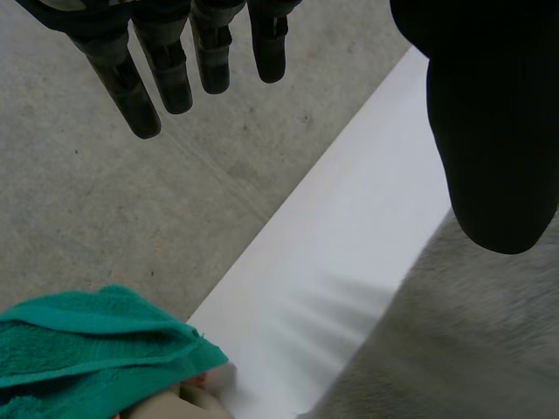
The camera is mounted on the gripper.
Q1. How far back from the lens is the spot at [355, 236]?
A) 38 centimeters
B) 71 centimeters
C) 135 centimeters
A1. A)

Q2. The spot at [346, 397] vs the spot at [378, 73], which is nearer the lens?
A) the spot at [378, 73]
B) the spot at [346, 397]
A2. B)

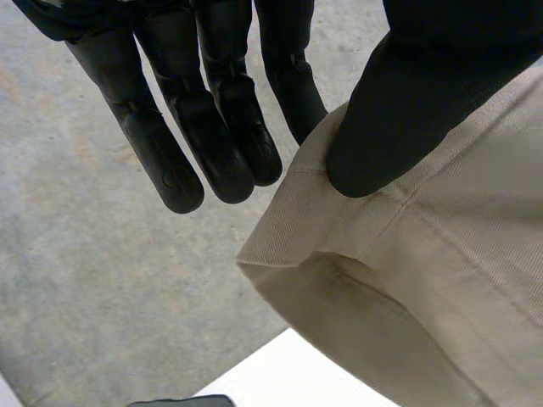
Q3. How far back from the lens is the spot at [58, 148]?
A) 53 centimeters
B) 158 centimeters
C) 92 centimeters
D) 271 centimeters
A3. A)

